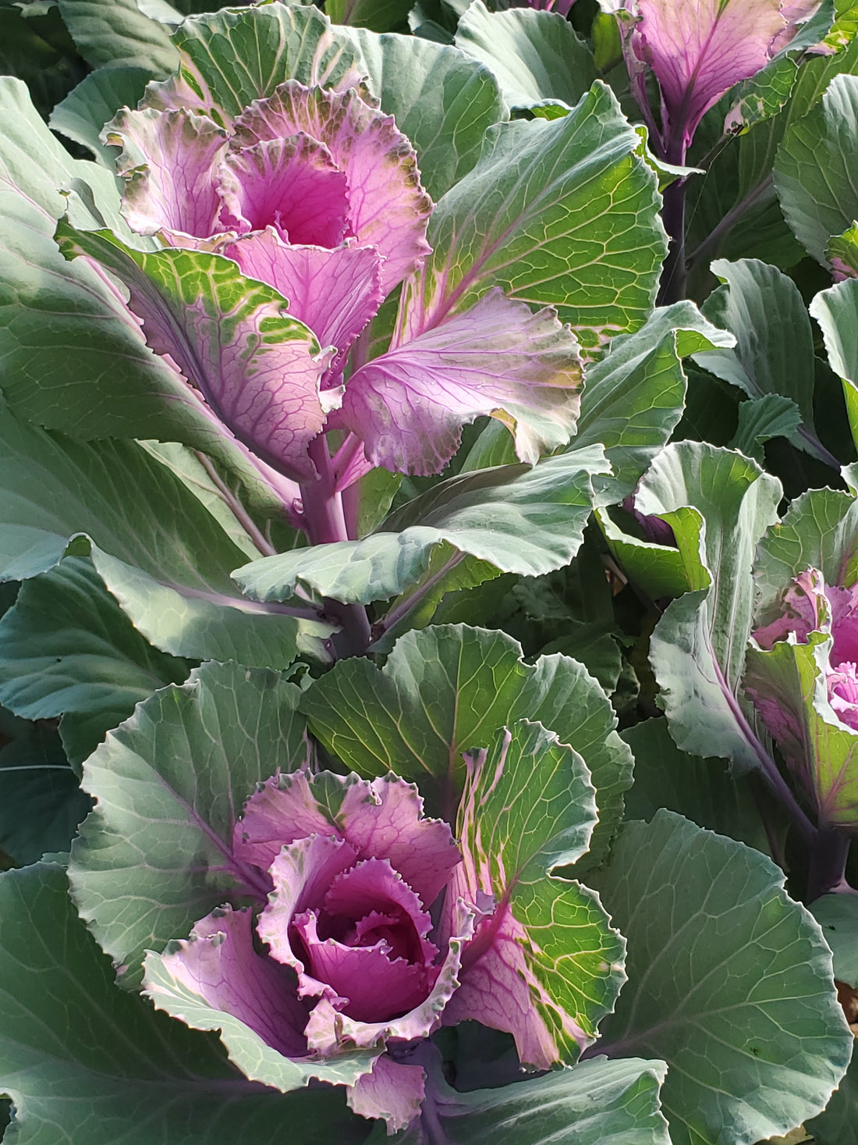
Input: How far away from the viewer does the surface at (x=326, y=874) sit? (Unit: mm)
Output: About 576 mm from the camera.
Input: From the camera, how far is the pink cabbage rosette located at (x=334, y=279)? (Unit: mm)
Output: About 570 mm from the camera.
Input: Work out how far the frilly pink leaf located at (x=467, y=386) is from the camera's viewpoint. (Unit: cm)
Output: It's about 57.7 cm away.
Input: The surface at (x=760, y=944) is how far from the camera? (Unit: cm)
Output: Roughly 57.7 cm from the viewpoint.
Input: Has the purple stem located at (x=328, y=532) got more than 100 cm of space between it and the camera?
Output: no
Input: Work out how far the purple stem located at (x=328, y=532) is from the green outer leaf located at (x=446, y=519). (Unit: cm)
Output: Around 8.7 cm, point to point.
